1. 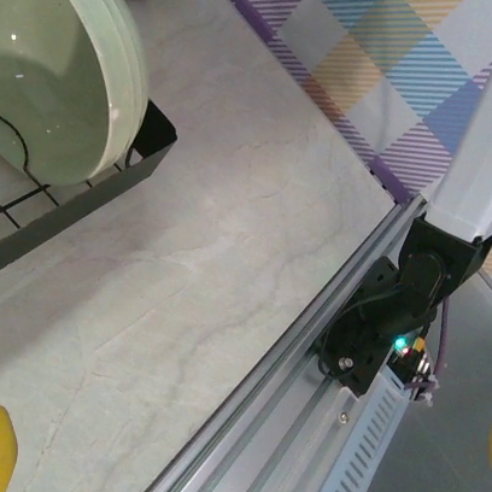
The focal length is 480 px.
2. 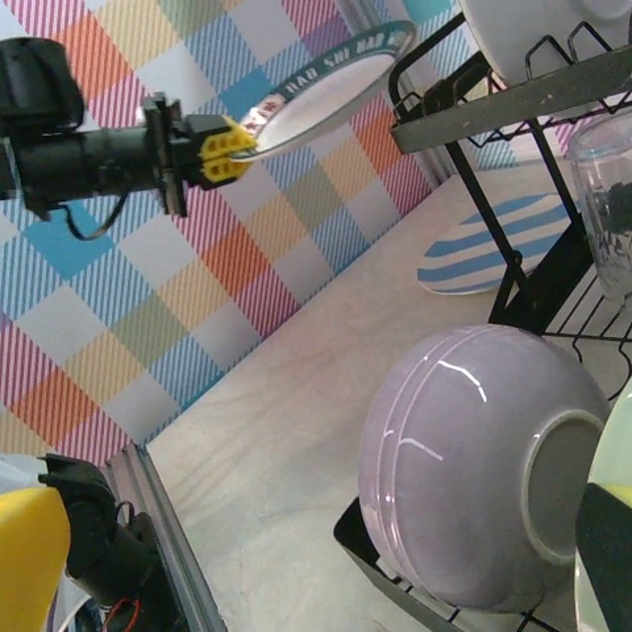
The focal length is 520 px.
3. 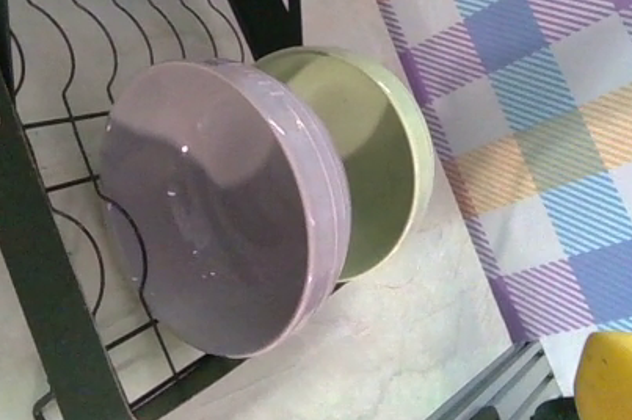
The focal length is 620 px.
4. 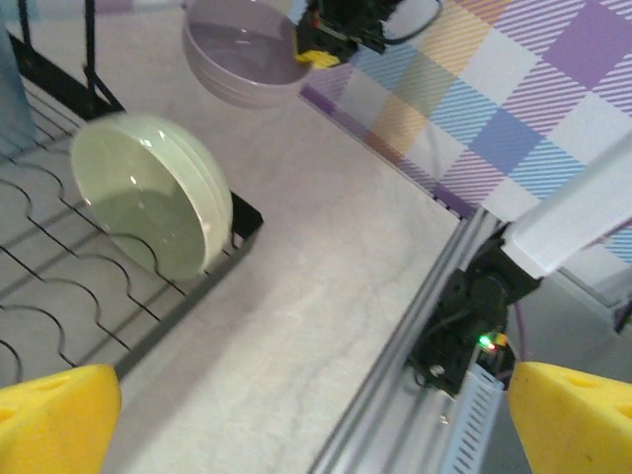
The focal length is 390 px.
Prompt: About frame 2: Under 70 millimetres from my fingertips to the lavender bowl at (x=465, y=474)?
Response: No.

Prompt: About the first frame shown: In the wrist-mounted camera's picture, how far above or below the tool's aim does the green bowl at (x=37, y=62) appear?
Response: 45 millimetres up.

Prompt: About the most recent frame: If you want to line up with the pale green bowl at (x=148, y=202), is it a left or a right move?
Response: Left.

